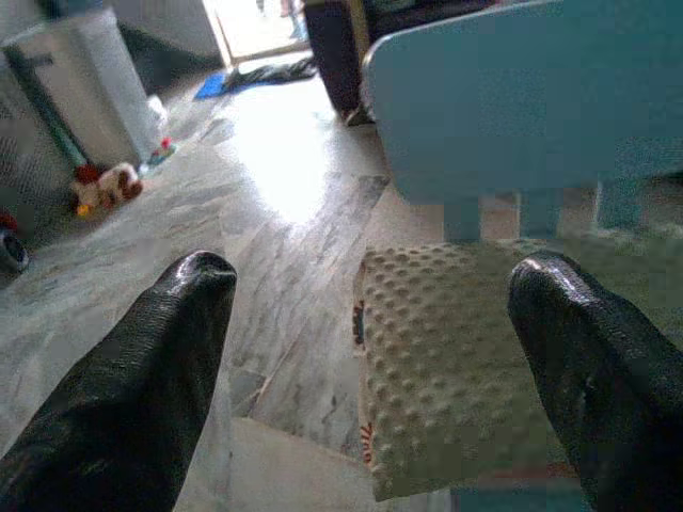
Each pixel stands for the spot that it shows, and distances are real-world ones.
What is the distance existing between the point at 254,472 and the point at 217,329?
79.9 cm

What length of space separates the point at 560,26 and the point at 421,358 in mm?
342

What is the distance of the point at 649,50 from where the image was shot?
1.375ft

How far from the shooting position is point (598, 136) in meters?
0.462

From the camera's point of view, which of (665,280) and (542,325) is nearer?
(542,325)

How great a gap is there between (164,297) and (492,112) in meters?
0.446

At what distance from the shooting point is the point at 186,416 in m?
0.075

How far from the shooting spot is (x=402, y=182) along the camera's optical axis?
49.7 centimetres

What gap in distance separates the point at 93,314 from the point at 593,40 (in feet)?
4.047

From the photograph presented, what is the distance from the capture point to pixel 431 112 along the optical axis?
1.496ft

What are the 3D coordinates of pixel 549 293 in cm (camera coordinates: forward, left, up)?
(8.5, -3.9, -0.7)

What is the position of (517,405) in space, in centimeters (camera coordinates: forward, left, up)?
(36.1, -14.0, -12.4)

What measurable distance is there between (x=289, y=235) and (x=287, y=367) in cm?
45.0

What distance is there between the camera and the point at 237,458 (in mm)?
809

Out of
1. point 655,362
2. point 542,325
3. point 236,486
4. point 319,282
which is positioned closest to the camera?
point 655,362

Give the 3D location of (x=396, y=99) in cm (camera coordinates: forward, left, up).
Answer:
(45.1, -5.1, 16.1)

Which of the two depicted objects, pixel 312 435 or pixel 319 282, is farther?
pixel 319 282

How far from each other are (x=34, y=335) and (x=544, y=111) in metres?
1.282

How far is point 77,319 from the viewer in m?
1.155

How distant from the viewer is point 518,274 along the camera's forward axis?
10.0 centimetres

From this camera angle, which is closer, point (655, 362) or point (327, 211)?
point (655, 362)

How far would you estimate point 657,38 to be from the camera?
0.414 metres

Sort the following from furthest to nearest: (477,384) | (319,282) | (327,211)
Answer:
1. (327,211)
2. (319,282)
3. (477,384)
